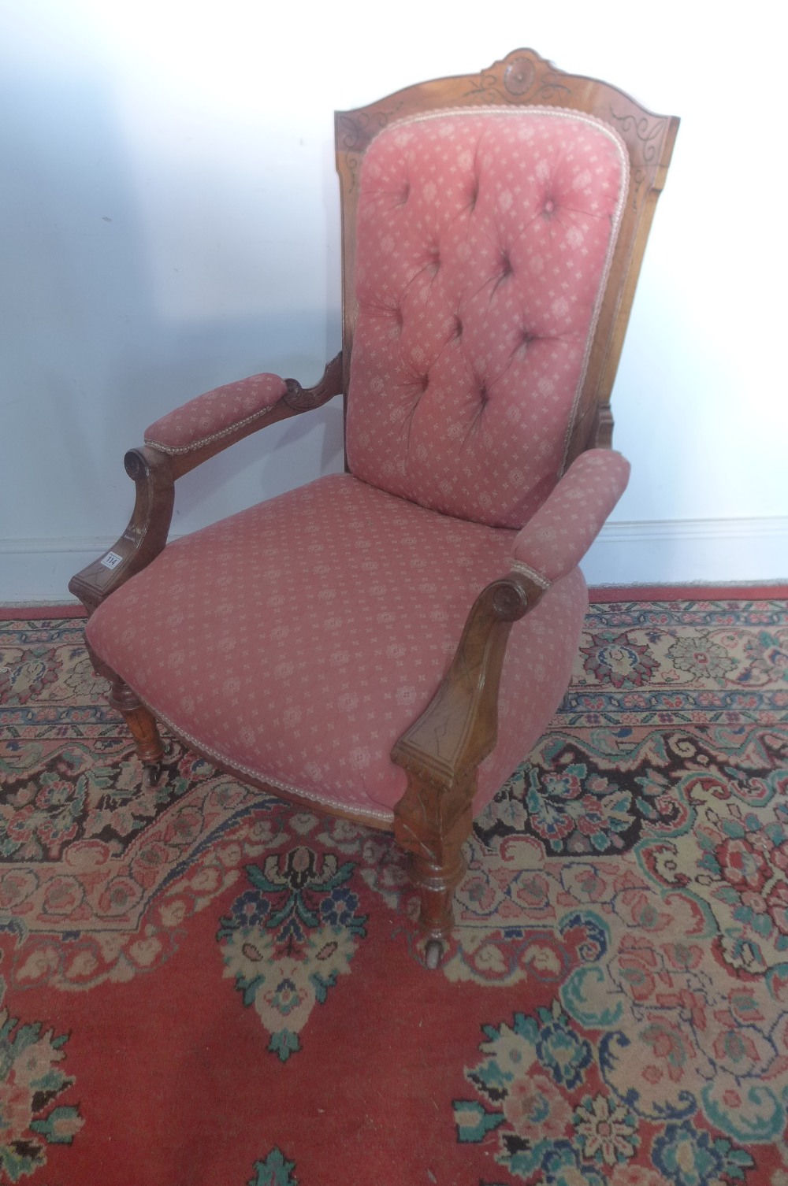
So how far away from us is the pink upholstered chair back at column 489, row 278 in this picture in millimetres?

1058 mm

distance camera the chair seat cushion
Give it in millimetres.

933 mm

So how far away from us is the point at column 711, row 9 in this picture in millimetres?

1153 mm

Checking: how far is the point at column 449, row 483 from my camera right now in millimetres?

1153 mm

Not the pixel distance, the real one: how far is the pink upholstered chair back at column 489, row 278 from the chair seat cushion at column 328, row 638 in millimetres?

506 mm

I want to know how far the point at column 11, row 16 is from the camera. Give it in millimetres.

1197 mm

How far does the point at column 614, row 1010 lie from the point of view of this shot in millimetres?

1008 mm

